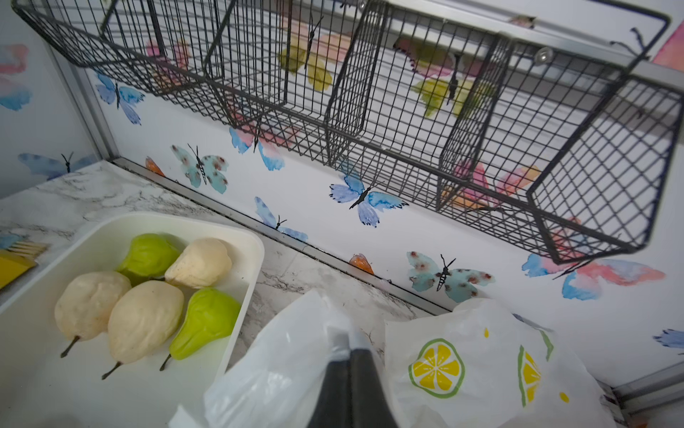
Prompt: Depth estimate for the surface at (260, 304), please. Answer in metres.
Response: roughly 0.396 metres

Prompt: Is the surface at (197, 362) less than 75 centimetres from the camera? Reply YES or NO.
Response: YES

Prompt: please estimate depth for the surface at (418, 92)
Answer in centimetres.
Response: roughly 29.0 centimetres

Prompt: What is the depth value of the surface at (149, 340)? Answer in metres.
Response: roughly 0.283 metres

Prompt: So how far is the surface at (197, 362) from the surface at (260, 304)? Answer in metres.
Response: roughly 0.107 metres

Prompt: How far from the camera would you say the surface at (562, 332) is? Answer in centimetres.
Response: roughly 41.5 centimetres

